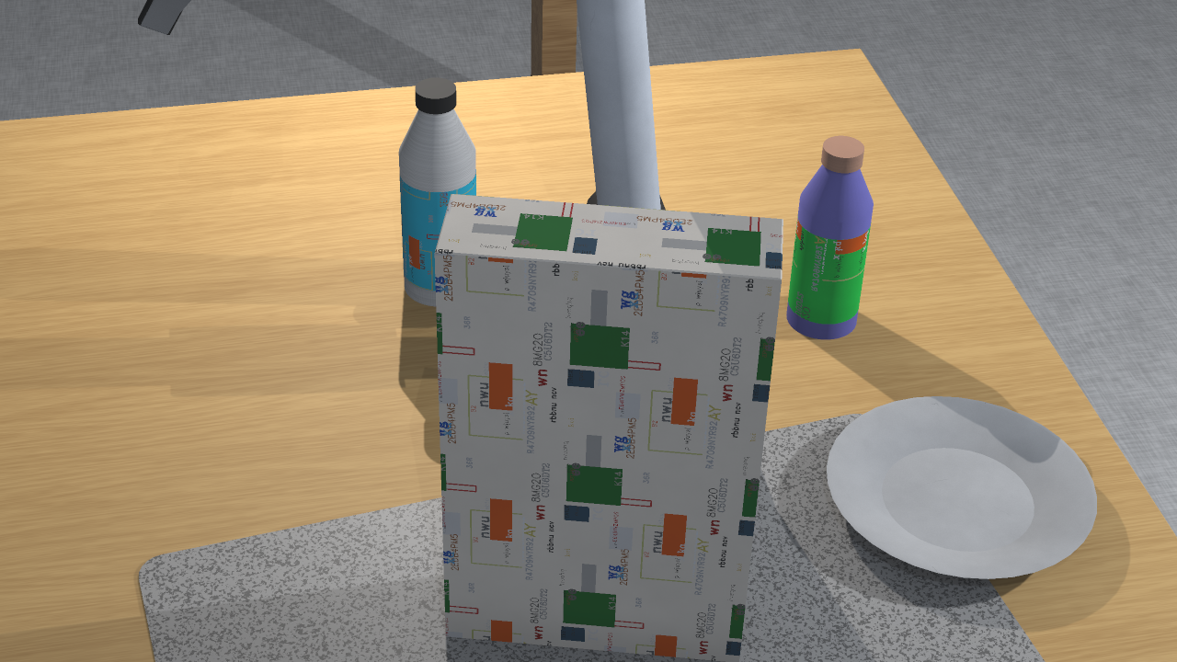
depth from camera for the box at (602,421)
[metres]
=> 1.06m
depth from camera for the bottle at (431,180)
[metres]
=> 1.39m
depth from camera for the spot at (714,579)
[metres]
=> 1.13m
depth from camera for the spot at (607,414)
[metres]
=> 1.06m
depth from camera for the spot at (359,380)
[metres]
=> 1.39m
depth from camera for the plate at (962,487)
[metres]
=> 1.30m
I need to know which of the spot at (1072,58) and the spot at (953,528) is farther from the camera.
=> The spot at (1072,58)
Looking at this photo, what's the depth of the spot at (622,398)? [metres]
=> 1.05m
